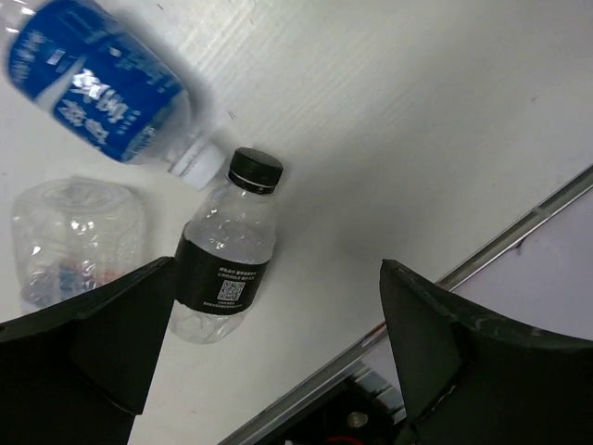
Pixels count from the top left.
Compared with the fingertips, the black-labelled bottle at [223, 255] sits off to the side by 0.035 m left.
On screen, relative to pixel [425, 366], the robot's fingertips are higher.
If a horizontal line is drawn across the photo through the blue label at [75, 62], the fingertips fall below it.
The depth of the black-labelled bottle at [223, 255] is 0.220 m.
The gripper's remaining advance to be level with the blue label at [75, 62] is 0.092 m.
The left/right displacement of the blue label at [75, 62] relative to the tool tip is 0.101 m left.
